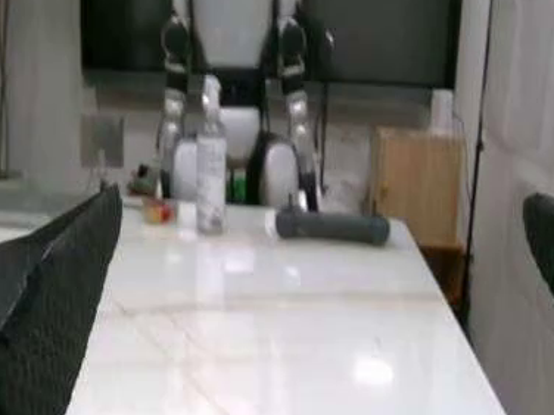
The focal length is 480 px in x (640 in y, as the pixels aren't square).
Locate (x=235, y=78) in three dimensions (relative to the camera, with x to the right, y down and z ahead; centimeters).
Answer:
(-10.4, -24.1, 118.3)

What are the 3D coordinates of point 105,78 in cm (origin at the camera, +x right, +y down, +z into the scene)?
(-93.8, -53.1, 259.2)

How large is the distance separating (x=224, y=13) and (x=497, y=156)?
130.4 centimetres

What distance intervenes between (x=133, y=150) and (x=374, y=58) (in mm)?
1415

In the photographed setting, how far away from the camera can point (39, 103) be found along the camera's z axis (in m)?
2.802

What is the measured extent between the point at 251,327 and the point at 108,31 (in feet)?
7.607

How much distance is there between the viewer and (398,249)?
87.8cm

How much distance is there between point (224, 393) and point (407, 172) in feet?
6.323

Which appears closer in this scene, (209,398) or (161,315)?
(209,398)

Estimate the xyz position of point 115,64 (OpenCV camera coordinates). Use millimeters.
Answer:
(-879, -590, 2585)

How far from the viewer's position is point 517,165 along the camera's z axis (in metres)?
1.722

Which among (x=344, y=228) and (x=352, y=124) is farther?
(x=352, y=124)

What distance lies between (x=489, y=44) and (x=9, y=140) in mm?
2639

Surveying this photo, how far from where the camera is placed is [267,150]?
1229 mm

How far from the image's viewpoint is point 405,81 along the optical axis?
93.07 inches

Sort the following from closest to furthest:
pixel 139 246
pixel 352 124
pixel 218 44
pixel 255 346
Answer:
pixel 255 346
pixel 139 246
pixel 218 44
pixel 352 124

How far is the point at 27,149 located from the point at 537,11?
2.704 m

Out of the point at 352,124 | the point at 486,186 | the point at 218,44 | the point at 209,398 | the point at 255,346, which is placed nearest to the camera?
the point at 209,398

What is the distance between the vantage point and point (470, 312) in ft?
7.299

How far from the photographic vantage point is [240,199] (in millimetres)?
1256

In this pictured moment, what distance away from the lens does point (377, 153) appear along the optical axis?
2.295 m

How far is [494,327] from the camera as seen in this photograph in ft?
6.306

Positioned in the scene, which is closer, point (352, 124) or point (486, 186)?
point (486, 186)
